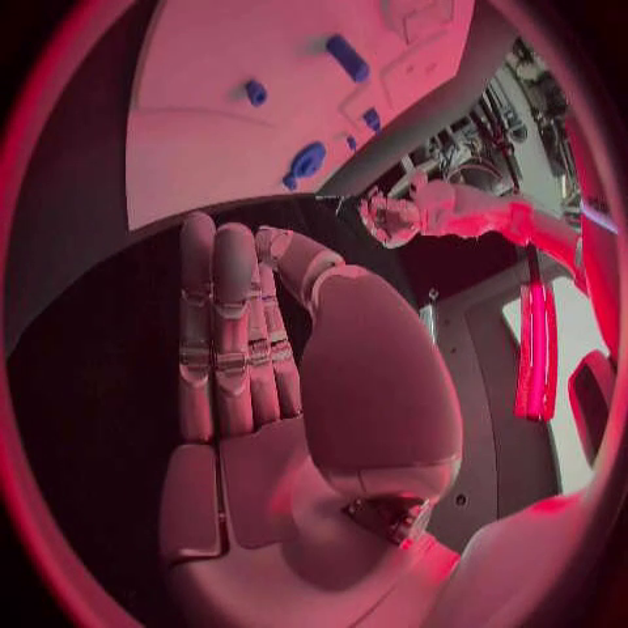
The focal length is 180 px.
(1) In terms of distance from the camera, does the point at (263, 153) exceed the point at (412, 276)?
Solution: No
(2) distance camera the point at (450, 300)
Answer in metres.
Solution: 2.39 m
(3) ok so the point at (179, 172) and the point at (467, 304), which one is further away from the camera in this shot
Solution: The point at (467, 304)
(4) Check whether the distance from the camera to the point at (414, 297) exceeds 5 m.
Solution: No
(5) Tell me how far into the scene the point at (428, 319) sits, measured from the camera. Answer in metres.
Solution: 2.41 m
